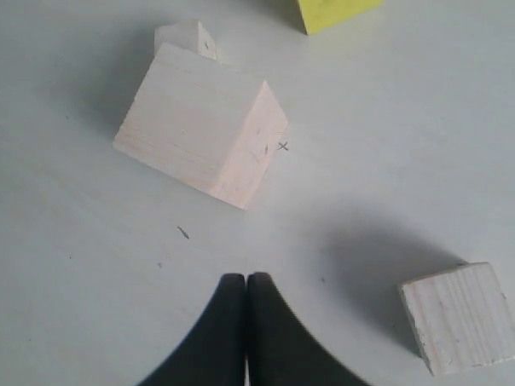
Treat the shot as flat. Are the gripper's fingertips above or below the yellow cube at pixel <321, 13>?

Below.

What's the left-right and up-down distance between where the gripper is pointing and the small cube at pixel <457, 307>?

Right: 11.7 centimetres, then down: 6.8 centimetres.

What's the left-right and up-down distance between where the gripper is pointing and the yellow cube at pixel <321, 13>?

Right: 6.0 centimetres, then up: 8.6 centimetres.

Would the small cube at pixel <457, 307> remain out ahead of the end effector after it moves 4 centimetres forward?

Yes.

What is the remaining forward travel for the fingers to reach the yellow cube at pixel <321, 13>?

23.7 centimetres.

